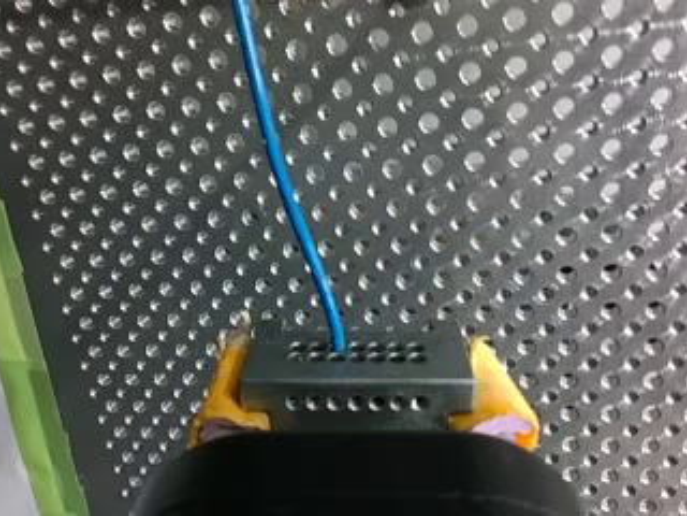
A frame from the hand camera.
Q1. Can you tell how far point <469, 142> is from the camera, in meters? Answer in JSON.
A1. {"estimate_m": 0.305}

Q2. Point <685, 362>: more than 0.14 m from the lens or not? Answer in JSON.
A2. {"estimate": true}

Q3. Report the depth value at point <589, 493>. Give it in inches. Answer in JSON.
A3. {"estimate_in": 14.1}

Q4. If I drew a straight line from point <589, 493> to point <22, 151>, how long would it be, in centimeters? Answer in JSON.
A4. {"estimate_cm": 36.9}

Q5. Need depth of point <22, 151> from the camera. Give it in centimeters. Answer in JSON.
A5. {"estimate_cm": 36.5}

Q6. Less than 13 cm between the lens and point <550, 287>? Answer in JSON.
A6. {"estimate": false}

